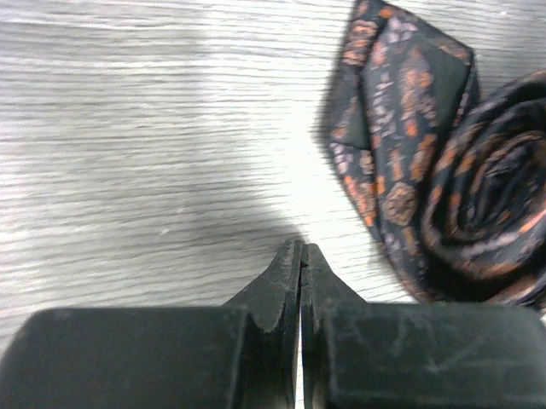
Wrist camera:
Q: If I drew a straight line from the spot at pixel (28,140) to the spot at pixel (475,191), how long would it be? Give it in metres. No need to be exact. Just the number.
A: 0.16
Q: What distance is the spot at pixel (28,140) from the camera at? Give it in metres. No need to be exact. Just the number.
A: 0.11
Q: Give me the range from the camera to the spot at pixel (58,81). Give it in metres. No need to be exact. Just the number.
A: 0.11
